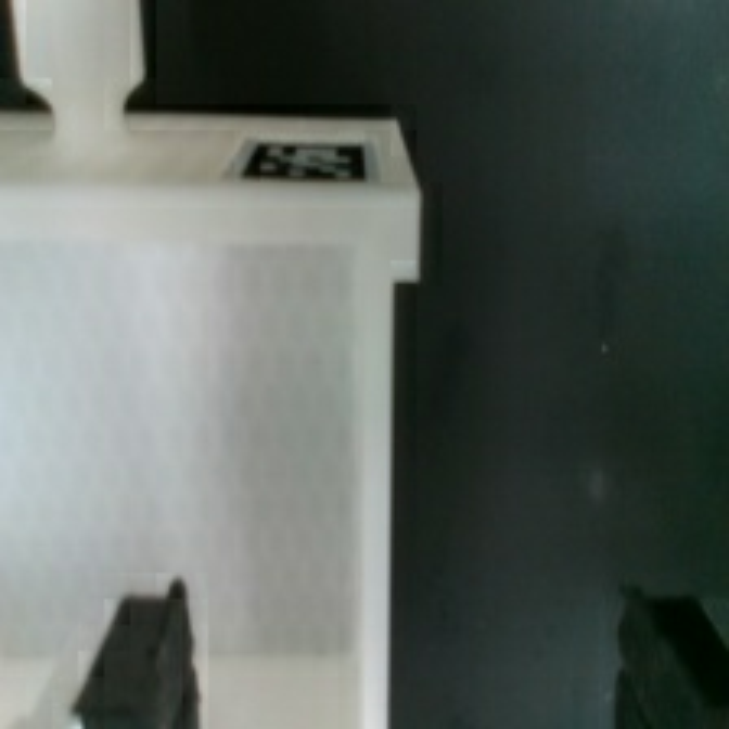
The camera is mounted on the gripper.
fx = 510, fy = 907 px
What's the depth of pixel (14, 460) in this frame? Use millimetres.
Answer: 126
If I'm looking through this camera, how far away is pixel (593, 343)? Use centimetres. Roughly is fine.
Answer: 13
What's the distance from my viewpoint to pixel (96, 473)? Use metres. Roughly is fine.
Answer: 0.13
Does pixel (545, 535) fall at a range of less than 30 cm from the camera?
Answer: Yep.
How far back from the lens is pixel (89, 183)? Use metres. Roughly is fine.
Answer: 0.07
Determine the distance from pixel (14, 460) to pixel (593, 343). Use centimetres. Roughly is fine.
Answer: 14
